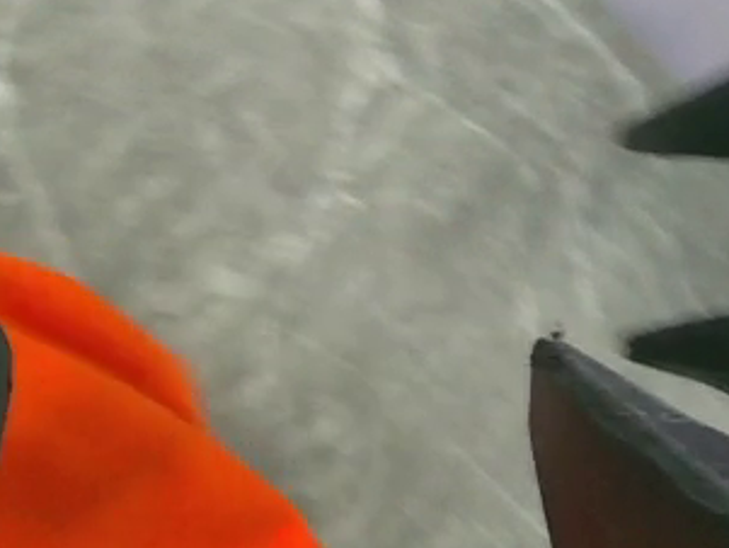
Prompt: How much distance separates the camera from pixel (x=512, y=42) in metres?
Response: roughly 0.591 m

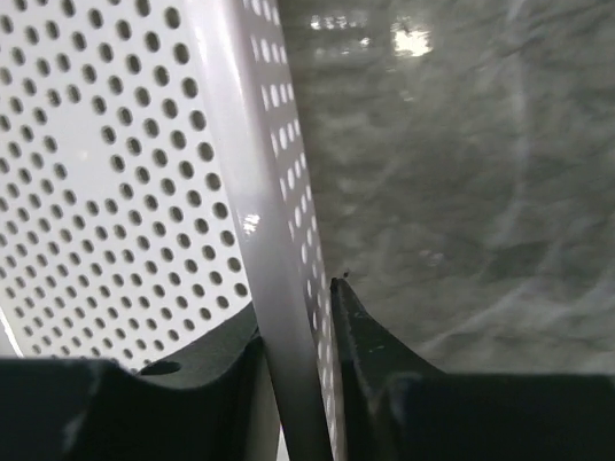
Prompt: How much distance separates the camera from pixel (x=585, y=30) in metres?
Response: roughly 0.127 m

